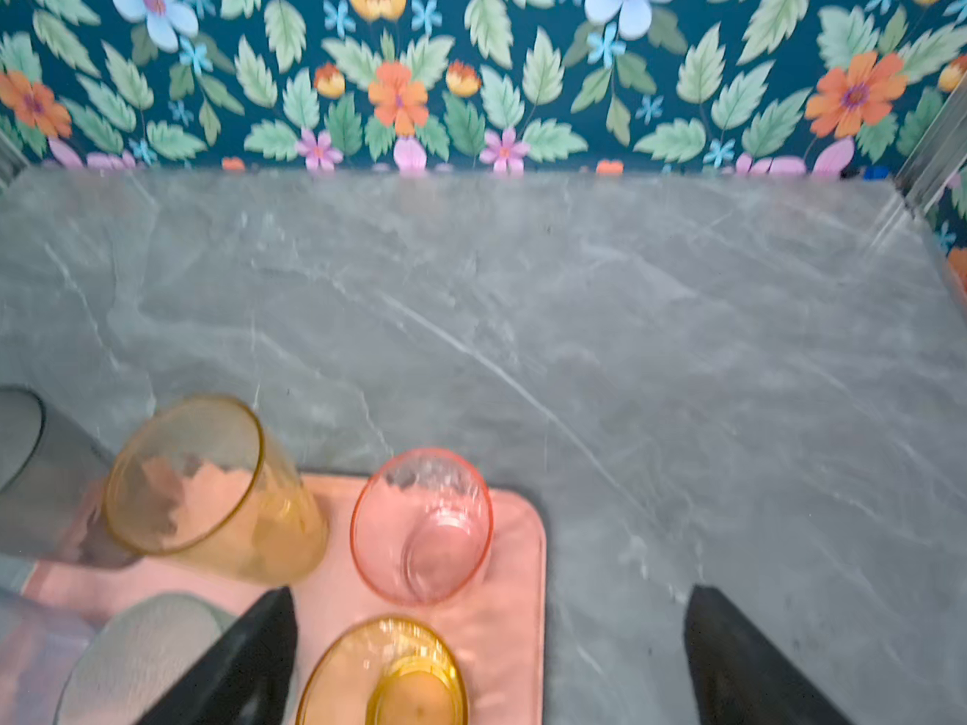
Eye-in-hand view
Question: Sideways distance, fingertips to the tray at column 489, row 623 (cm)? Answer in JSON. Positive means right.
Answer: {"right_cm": 0.5}

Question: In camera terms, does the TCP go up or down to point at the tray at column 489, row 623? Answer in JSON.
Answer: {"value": "down"}

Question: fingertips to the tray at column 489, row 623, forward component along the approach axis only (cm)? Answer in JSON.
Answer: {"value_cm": 15.5}

